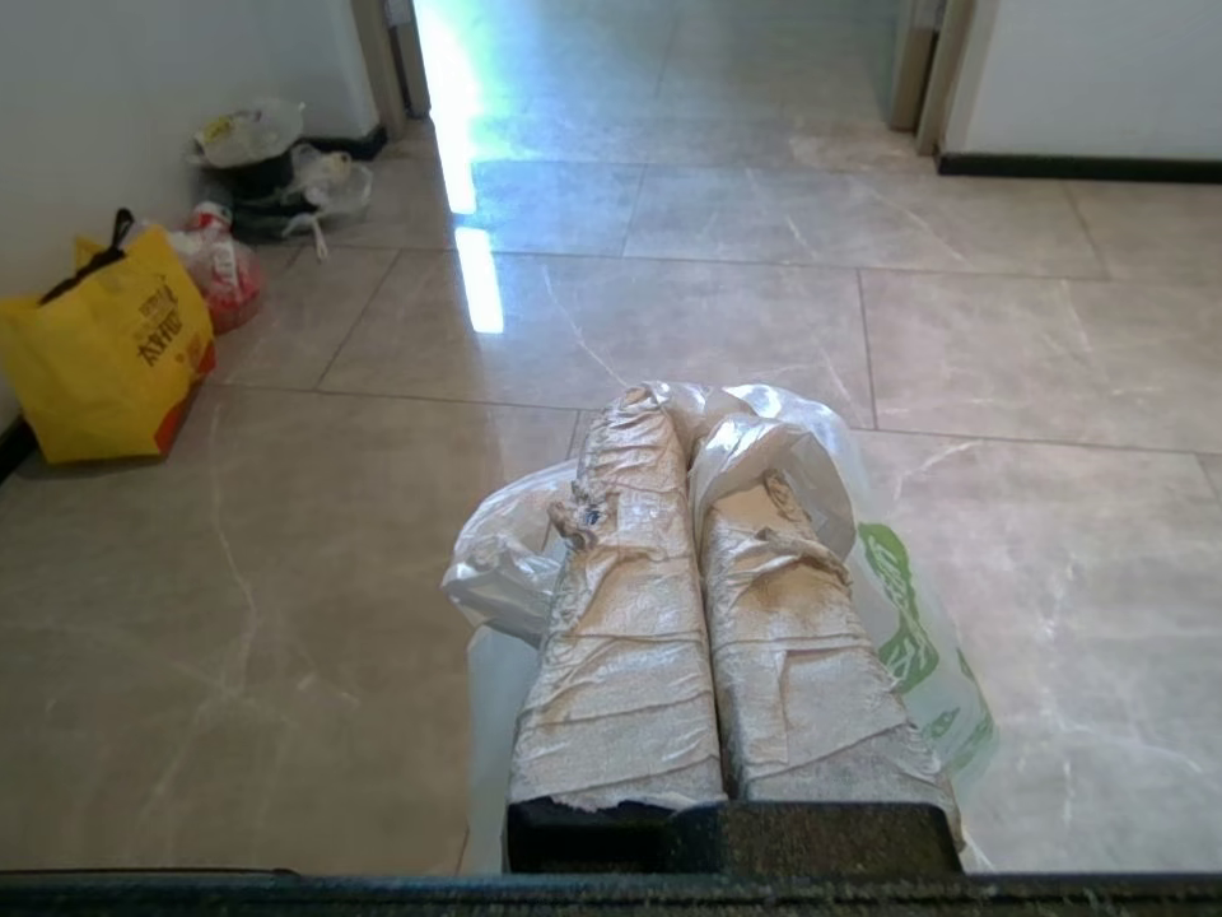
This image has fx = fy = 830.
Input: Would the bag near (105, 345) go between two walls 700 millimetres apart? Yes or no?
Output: yes
